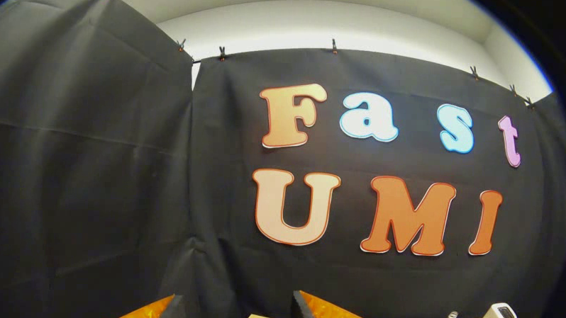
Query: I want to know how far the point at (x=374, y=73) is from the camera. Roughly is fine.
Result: around 87 centimetres
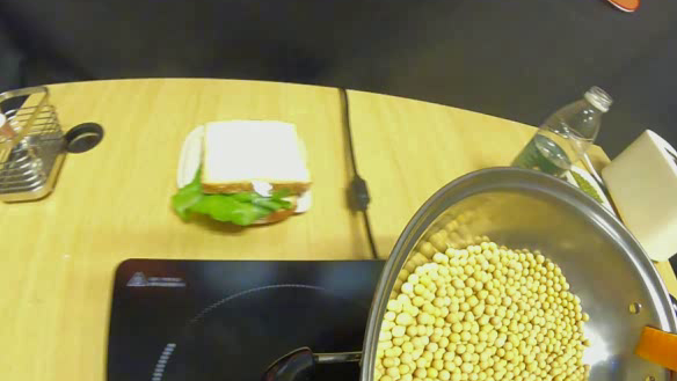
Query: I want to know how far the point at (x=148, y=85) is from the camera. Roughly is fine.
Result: around 49 centimetres
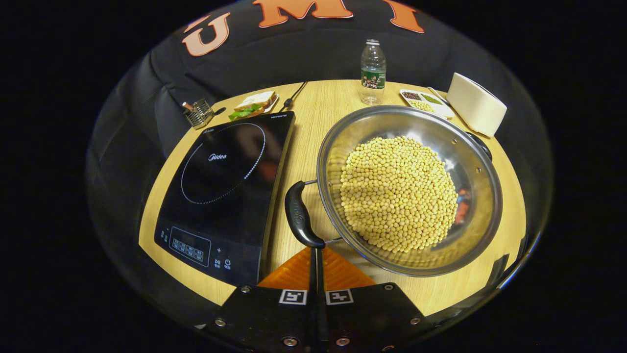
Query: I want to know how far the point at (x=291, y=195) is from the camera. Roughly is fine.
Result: around 16 centimetres
